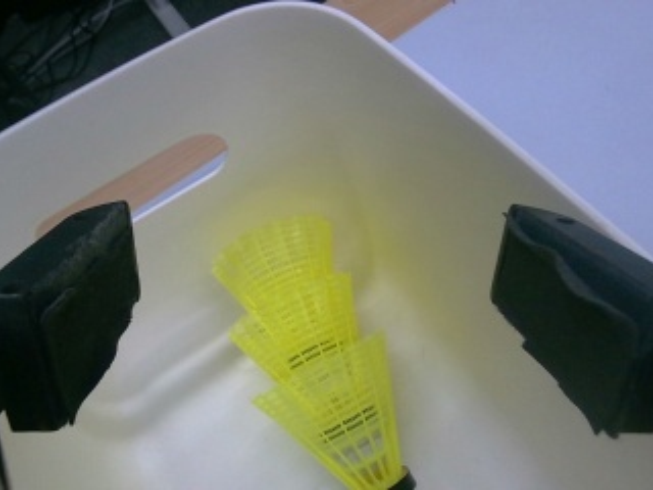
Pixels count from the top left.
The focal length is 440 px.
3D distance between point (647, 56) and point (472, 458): 273 millimeters
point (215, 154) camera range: 308 millimeters
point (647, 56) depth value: 299 millimeters
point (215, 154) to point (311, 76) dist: 168 millimeters
